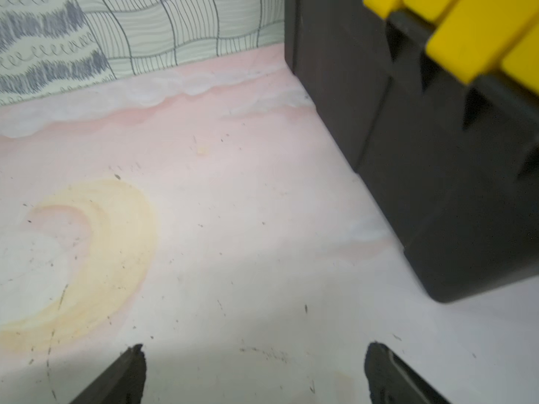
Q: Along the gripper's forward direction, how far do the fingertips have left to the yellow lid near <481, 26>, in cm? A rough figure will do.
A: Approximately 4 centimetres
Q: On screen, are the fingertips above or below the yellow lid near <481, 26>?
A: Below
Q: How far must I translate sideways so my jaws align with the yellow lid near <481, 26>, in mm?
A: Right 75 millimetres
